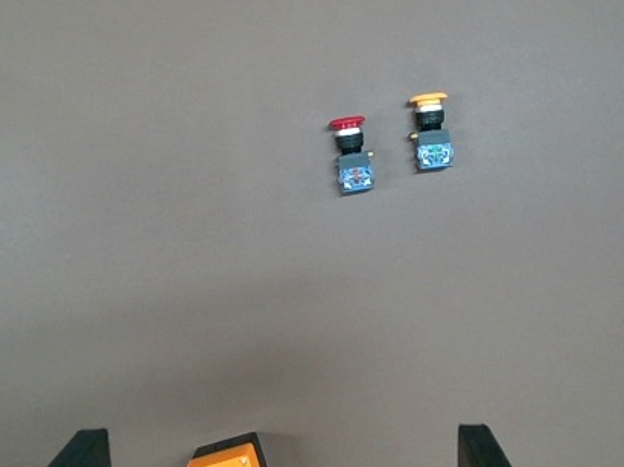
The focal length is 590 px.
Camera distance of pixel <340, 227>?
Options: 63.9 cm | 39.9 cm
63.9 cm
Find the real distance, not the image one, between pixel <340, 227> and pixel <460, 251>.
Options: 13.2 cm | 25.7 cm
13.2 cm
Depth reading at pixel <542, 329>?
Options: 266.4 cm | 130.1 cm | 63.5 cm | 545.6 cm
63.5 cm
